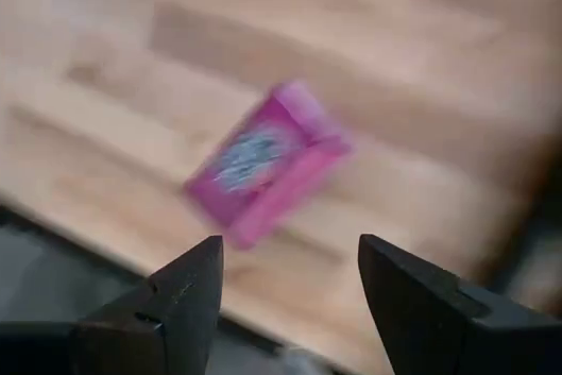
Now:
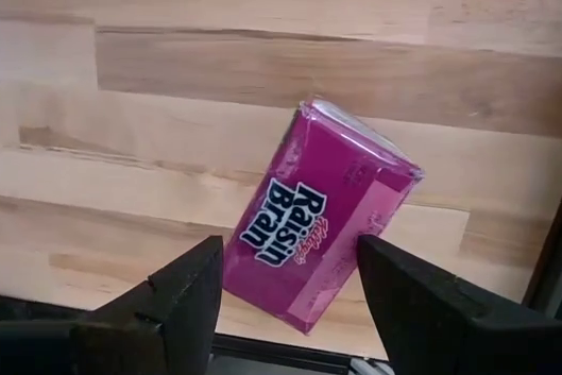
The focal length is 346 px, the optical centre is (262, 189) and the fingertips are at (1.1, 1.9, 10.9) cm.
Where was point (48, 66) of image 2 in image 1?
[111, 23]
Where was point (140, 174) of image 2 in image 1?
[154, 128]
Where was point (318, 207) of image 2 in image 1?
[269, 154]
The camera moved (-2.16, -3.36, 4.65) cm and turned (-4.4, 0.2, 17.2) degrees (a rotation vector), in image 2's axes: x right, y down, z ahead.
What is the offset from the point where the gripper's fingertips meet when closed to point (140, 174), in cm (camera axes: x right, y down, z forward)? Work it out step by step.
In image 1: (154, 128)
Lens distortion: small
Corrected for the turn = (154, 128) rotated by (4.4, -0.2, -17.2) degrees = (134, 136)
Disparity in y = 136 - 174 = -38 px
Pixels from centre = 136 - 189 = -53 px
Depth = (focal length * move down - pixels from centre * move ahead) / disparity = (346 * (-3.36) - (-53) * 4.65) / (-38) = (-1162.56 - (-246.45)) / (-38) = -916.11 / (-38) = 24.1 cm
Right of the camera = (x - centre x) * depth / focal length = (140 - 262) * 24.1 / 346 = -8.5 cm
Down from the camera = (y - centre y) * depth / focal length = (174 - 189) * 24.1 / 346 = -1.0 cm
Offset = (right, down, depth) - fingertips = (-8.5, -1.0, 24.1) - (1.1, 1.9, 10.9) = (-9.6, -2.9, 13.2) cm
Between the fingers? no
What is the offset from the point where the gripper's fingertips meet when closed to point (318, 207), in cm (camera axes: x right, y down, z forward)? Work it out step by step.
In image 1: (269, 154)
Lens distortion: small
Corrected for the turn = (269, 154) rotated by (4.4, -0.2, -17.2) degrees = (253, 127)
Disparity in y = 127 - 207 = -80 px
Pixels from centre = 127 - 189 = -62 px
Depth = (focal length * move down - pixels from centre * move ahead) / disparity = (346 * (-3.36) - (-62) * 4.65) / (-80) = (-1162.56 - (-288.3)) / (-80) = -874.26 / (-80) = 10.9 cm
Right of the camera = (x - centre x) * depth / focal length = (318 - 262) * 10.9 / 346 = 1.8 cm
Down from the camera = (y - centre y) * depth / focal length = (207 - 189) * 10.9 / 346 = 0.6 cm
Offset = (right, down, depth) - fingertips = (1.8, 0.6, 10.9) - (1.1, 1.9, 10.9) = (0.7, -1.3, 0.0) cm
Between the fingers? maybe
